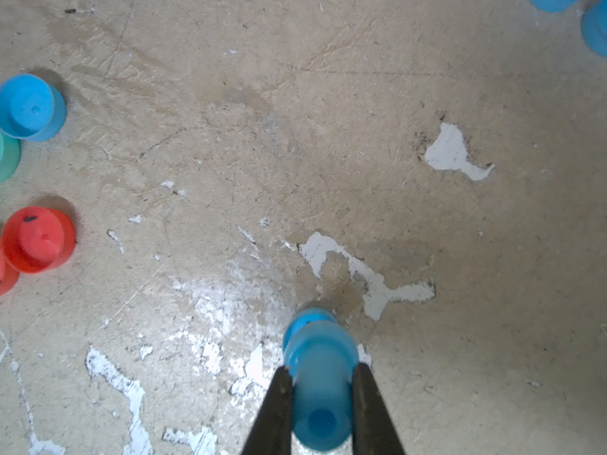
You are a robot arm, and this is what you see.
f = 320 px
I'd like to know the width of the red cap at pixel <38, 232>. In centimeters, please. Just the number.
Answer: 3.0
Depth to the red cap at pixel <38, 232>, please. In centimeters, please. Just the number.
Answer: 14.1
